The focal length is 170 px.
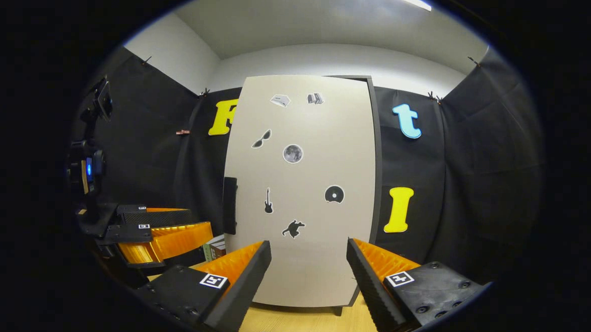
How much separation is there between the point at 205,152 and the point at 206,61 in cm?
76.9

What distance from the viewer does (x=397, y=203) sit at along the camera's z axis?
0.975ft

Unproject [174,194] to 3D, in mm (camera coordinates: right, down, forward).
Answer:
(-422, 108, 442)

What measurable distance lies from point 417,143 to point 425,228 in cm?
23.5

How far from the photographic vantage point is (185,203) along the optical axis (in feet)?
1.462

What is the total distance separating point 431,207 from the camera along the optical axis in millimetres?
272

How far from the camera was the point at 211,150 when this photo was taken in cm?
46.3

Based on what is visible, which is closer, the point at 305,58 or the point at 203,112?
the point at 203,112

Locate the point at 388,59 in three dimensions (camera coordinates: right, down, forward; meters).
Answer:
(0.364, -0.498, 0.437)

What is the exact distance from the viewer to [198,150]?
47.2cm

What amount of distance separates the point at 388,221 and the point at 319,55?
79.2cm

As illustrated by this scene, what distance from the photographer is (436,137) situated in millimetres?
292

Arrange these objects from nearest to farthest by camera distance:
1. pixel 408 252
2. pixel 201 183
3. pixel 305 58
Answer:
pixel 408 252 → pixel 201 183 → pixel 305 58

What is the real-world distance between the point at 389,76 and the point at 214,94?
0.642 metres

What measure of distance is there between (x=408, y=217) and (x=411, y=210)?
0.060ft

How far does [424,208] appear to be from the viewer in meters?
0.277

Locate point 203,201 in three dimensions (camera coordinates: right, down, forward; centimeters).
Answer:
(-29.4, 12.5, 44.6)

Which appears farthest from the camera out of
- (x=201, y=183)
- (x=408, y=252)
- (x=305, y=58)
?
(x=305, y=58)

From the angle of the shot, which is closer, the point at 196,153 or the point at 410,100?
the point at 410,100

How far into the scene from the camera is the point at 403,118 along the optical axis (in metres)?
0.321

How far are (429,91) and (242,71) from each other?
85.2 cm

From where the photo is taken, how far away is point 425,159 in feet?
0.964

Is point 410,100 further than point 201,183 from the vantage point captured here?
No
